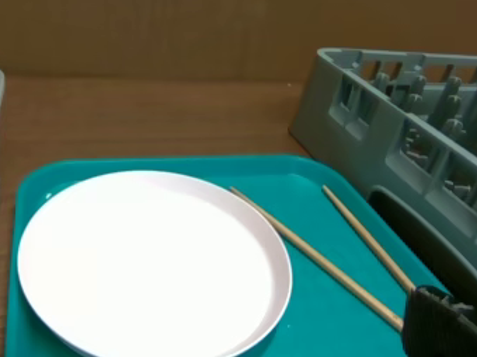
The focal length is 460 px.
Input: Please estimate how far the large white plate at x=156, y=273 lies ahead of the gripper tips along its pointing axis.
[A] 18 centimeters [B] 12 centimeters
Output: A
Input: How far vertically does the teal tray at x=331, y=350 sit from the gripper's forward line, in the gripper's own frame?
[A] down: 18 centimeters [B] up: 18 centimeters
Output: A
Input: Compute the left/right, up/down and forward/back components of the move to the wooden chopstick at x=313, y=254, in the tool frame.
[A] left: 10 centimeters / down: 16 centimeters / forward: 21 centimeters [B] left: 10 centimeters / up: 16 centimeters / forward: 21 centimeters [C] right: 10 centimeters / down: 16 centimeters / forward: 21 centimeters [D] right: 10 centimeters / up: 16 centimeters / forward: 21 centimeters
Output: C
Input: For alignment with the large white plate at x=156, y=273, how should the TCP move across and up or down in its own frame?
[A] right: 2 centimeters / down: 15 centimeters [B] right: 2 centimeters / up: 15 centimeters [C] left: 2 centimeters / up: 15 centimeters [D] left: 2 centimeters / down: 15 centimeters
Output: D
